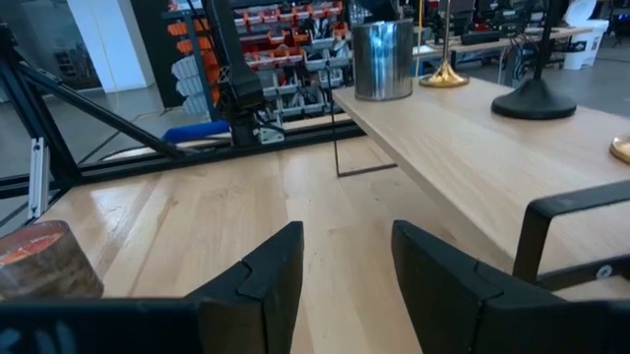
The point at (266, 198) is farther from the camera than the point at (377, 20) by 10 centimeters.
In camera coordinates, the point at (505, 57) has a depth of 293 centimeters.
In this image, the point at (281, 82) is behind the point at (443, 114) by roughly 203 centimeters.
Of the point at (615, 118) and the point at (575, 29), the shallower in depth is the point at (615, 118).
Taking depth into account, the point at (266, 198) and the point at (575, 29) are 376 centimeters apart.
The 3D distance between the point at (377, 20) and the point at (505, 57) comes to 315 centimeters.
